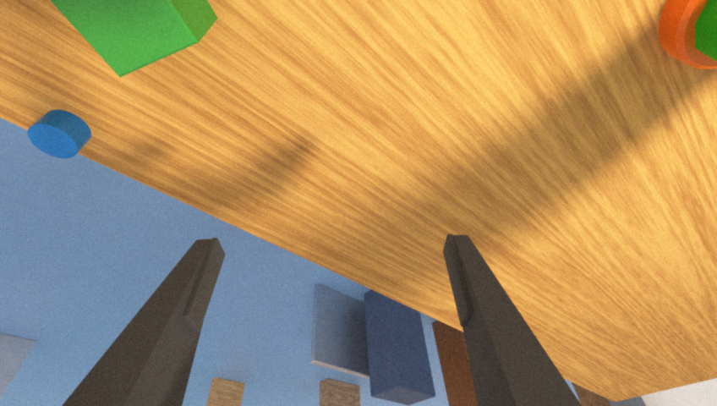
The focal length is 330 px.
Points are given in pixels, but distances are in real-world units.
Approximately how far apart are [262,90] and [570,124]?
0.853 feet

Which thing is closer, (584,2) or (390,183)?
(584,2)

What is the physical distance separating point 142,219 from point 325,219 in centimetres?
125.8

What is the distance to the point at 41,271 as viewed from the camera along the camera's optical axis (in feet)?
4.999

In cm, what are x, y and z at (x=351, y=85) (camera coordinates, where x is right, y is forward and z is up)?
(-0.5, 25.5, 9.0)

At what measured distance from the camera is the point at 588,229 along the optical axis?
39.4 cm

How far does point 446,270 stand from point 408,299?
0.085 meters

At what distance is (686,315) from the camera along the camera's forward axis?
0.575m

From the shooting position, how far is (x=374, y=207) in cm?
35.1

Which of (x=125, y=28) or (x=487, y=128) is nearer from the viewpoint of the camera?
(x=125, y=28)

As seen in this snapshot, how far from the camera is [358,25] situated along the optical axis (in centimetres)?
22.6

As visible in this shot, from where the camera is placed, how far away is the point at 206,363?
236.5 cm

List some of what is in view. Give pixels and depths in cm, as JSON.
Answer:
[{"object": "cylinder", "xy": [59, 134], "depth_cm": 24.9}]

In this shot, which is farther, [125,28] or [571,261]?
[571,261]

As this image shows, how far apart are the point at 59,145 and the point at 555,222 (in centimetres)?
47.7

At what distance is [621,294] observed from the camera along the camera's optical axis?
0.512 m

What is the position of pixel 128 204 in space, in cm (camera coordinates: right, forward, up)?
(-86.3, 125.5, -0.5)

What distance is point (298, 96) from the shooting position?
0.850 ft
